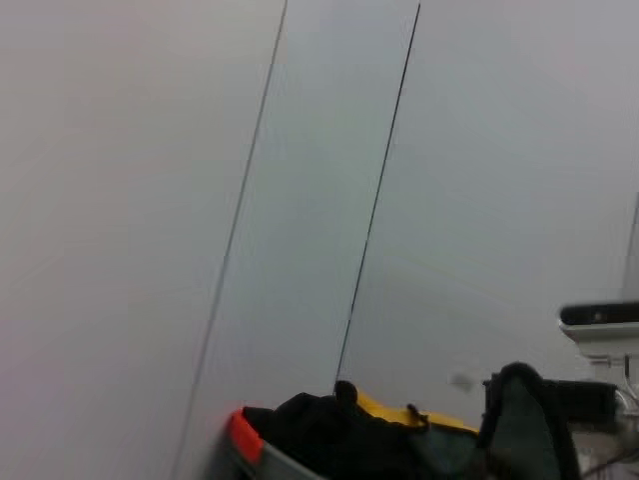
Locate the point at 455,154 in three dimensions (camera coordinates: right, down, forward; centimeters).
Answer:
(20.4, -12.6, 87.0)

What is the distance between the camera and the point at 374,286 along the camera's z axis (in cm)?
85.5

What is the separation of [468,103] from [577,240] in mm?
248

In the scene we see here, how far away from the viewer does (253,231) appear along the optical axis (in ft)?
1.976

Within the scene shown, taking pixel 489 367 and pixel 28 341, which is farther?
pixel 489 367

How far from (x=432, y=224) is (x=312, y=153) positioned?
0.862ft

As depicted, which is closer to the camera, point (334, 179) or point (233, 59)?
point (233, 59)

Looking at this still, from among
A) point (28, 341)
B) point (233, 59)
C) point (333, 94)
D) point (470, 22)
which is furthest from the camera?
point (470, 22)

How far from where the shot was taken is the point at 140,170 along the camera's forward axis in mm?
457

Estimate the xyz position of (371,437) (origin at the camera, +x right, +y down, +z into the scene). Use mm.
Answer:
(59, 194, 610)

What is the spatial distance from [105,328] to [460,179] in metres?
0.575

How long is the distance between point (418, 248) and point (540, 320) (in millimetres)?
199

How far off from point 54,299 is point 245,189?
0.218 meters

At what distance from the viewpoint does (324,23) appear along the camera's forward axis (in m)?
0.657

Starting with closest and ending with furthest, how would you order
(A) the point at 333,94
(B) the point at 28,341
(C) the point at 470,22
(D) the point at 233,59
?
(B) the point at 28,341
(D) the point at 233,59
(A) the point at 333,94
(C) the point at 470,22

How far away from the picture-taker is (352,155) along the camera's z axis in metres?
0.767

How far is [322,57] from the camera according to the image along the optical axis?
2.181 feet

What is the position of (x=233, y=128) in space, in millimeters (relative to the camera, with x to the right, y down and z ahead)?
(-72, -103, 547)

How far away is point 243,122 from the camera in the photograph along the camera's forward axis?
559 mm

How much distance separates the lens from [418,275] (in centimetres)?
86.2

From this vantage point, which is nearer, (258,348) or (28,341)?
(28,341)

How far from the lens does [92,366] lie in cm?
44.6

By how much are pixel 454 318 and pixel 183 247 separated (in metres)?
0.479
